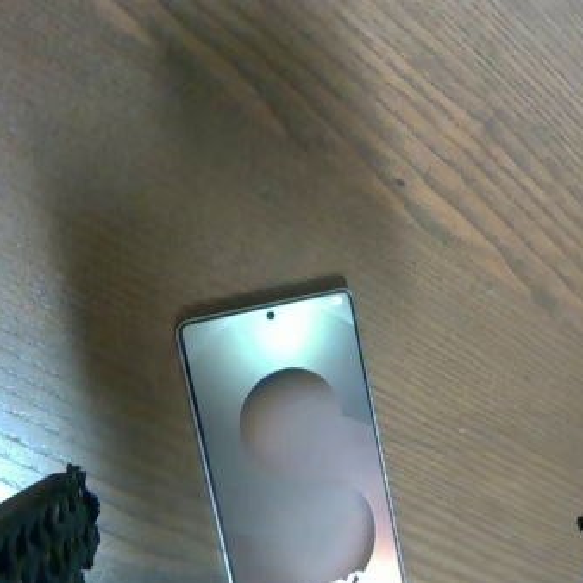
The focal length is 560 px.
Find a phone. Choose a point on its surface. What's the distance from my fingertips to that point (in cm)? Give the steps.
Where the fingertips would meet: pixel (346, 509), depth ~ 9.5 cm
Phone: pixel (273, 359), depth ~ 23.5 cm
Forward = object depth - fingertip depth = 23.5 - 9.5 = 14.0 cm
Right of the fingertips ~ -3.2 cm
Down from the fingertips ~ -1.4 cm
Straight-line distance = sqrt(forward**2 + right**2 + down**2) = sqrt(14.0**2 + (-3.2)**2 + (-1.4)**2) = 14.4 cm
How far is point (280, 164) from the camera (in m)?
0.249
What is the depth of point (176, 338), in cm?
22.2
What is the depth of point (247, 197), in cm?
24.2
